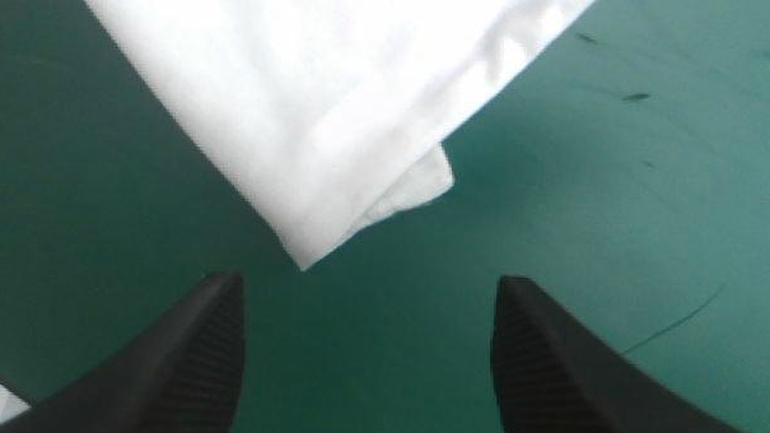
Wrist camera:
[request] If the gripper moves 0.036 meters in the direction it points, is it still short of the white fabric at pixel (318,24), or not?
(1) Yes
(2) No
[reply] (1)
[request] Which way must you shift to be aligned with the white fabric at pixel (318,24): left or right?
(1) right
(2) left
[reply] (2)
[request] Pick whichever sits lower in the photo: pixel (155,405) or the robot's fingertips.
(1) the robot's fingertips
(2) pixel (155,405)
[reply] (2)
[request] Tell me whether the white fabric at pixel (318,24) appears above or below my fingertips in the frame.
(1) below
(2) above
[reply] (2)
